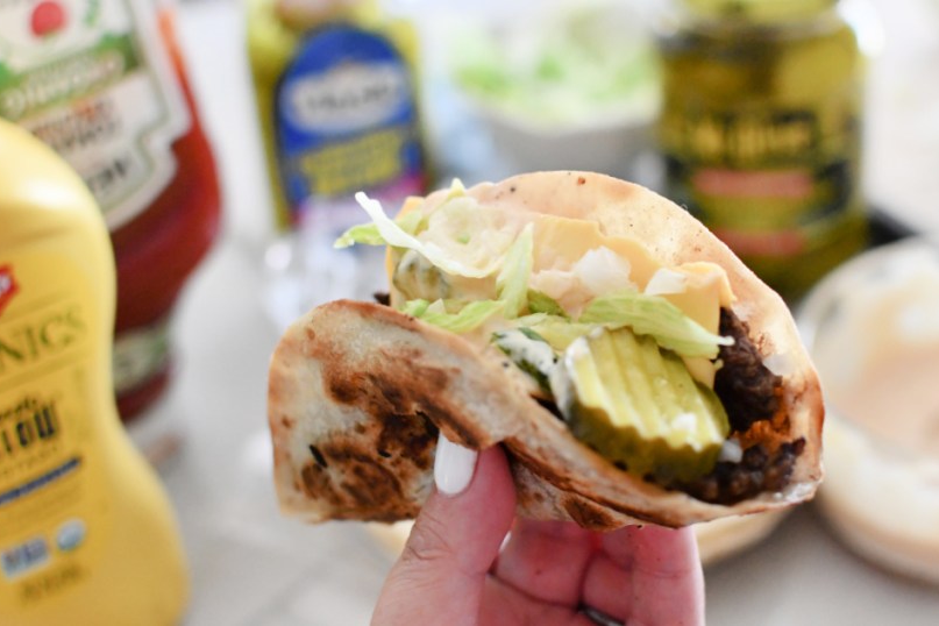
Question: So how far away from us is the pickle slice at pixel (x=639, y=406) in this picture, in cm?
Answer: approx. 45.5 centimetres

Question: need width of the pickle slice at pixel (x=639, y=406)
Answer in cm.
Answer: approx. 3.3 centimetres

